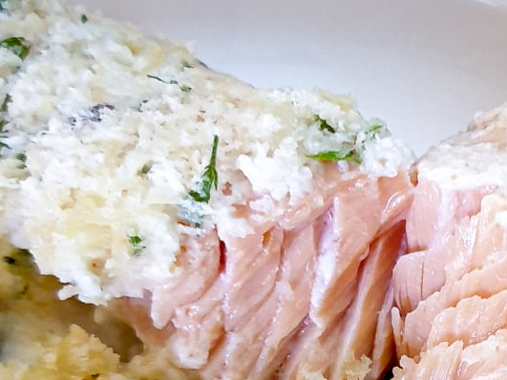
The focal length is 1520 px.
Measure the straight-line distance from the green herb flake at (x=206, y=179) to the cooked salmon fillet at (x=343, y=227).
1.9 cm
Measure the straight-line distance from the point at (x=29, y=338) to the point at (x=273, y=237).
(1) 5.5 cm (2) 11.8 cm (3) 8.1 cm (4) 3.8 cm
(4)
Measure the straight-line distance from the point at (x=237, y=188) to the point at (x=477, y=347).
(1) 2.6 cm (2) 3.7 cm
(2)
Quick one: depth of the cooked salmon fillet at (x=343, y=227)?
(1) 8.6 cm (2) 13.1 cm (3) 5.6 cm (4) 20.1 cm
(4)
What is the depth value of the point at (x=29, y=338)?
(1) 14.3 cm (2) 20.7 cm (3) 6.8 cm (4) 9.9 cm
(2)
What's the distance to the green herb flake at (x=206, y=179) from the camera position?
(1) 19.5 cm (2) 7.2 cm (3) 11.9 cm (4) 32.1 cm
(1)
